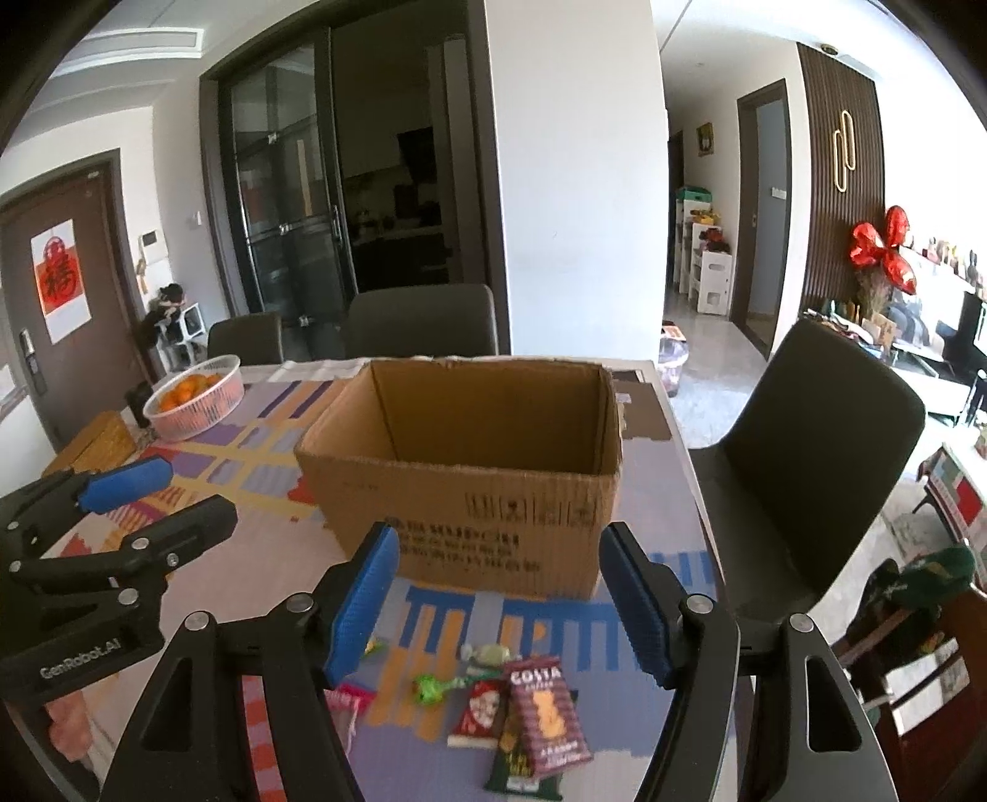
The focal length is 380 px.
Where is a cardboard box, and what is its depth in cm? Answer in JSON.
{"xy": [505, 522], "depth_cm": 24.5}
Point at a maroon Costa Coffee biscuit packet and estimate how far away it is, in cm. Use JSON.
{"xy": [553, 739], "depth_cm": 18.5}
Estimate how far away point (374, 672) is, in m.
0.250
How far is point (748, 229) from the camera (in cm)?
245.6
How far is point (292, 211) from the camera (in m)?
1.432
